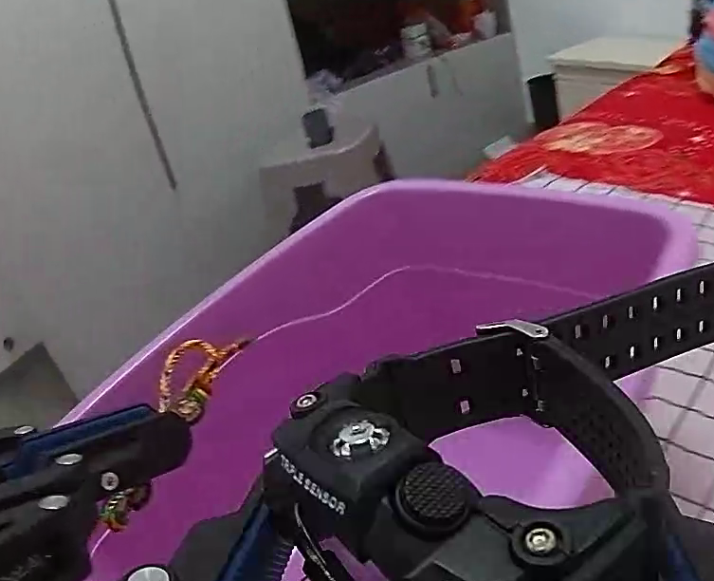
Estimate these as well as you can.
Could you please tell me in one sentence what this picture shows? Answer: A black watch with a perforated strap is seen up close among the black parts of a gripper, in front of a purple plastic tub in a bedroom.
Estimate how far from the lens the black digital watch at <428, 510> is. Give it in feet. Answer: Estimated at 0.3 ft.
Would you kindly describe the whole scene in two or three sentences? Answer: Black gripper parts and a black watch fill the foreground, with a purple tub and a loop of orange and green cord on a thin pale string just behind them. Beyond the tub are a bed with red and white checked bedding, a small stool and pale cabinets. An open shelf in the cabinets holds assorted items.
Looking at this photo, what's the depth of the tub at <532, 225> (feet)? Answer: Estimated at 1.2 ft.
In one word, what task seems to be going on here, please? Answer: Tidying
